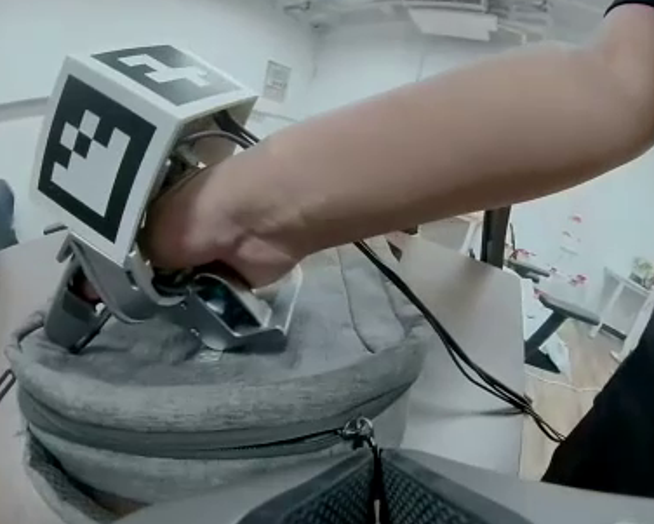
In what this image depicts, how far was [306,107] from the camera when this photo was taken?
13.086ft

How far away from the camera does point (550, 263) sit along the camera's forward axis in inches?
94.54

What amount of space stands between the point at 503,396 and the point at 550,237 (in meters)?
3.218

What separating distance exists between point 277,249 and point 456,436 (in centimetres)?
17.8

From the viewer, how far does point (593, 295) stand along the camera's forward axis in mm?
2100

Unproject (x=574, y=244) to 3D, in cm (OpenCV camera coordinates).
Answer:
(269.6, -35.3, 221.3)

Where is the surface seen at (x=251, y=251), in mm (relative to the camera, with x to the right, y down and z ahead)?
(-40, -6, 141)

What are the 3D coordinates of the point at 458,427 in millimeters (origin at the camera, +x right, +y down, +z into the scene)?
(98, 123, 156)

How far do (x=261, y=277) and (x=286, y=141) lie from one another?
0.072 metres

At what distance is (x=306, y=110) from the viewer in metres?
3.999

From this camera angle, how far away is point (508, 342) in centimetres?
27.7

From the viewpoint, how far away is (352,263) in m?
0.299

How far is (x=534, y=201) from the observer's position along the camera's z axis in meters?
2.450

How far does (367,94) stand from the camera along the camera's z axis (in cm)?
342.7

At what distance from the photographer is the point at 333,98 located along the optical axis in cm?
371.8
